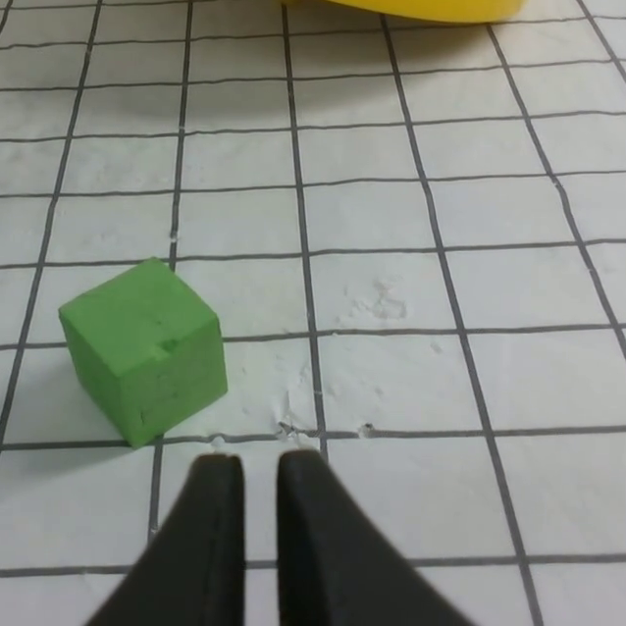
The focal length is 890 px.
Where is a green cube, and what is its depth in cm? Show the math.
Position in the image: (137, 323)
Endpoints: (106, 282), (190, 415)
Span in pixels = √((190 - 106)² + (415 - 282)²) = 157 px
Actual span ≈ 4.8 cm
Depth = focal length · actual span / span in pixels = 890 · 4.8 / 157 = 27.2 cm
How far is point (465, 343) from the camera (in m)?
0.289
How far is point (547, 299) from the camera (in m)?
0.301
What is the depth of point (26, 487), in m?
0.259
